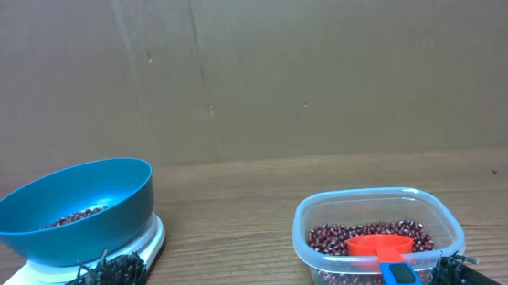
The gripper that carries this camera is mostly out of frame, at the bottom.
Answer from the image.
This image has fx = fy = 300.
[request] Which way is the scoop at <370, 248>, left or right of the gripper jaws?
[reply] I'm going with right.
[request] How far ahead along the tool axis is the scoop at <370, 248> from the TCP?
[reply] About 14.5 cm along the axis.
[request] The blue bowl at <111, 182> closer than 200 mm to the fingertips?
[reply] no
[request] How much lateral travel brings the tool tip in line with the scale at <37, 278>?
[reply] Best guess: 28.0 cm left.
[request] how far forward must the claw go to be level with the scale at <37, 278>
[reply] About 17.0 cm, forward only.
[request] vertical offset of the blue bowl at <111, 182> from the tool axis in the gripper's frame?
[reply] Shift 13.3 cm down.
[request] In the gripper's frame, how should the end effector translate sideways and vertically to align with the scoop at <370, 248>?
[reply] It's 7.3 cm right and 11.3 cm down.
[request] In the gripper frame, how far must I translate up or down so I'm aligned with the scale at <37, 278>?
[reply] Go 18.0 cm down.
